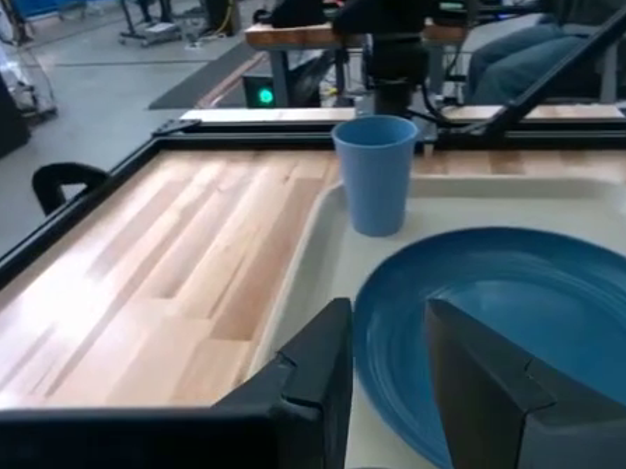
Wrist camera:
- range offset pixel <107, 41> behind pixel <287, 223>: 512.9 cm
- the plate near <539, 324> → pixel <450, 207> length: 19.4 cm
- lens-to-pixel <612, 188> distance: 47.2 cm
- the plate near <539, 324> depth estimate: 33.9 cm
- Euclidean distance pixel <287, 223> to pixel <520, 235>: 25.1 cm
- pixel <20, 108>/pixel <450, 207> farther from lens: Pixel <20, 108>
